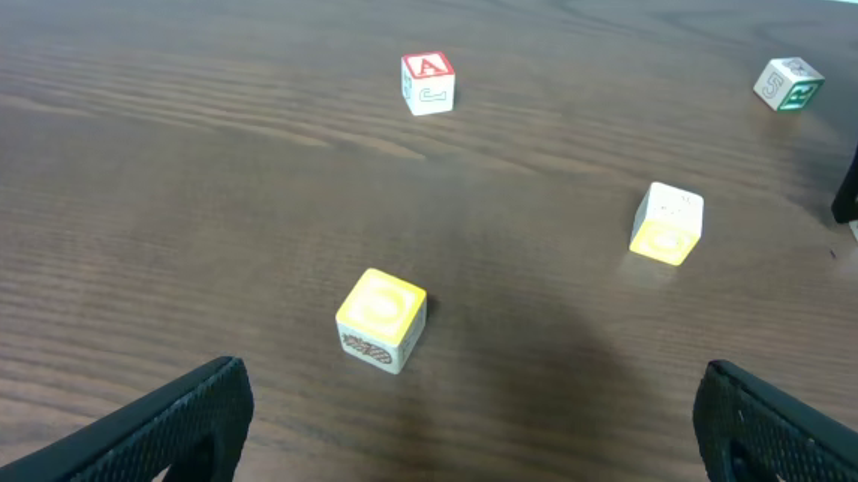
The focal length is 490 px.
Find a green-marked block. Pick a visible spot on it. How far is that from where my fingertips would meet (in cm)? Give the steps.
Where the fingertips would meet: at (464, 385), depth: about 9.5 cm
Green-marked block: at (789, 84), depth: about 36.7 cm
Forward = object depth - fingertip depth = 36.7 - 9.5 = 27.2 cm
Right of the fingertips: about 24.6 cm
Down from the fingertips: about -13.2 cm
Straight-line distance = sqrt(forward^2 + right^2 + down^2) = sqrt(27.2^2 + 24.6^2 + (-13.2)^2) = 39.0 cm
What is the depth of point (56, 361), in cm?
21.0
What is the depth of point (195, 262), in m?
0.25
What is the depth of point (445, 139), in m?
0.33
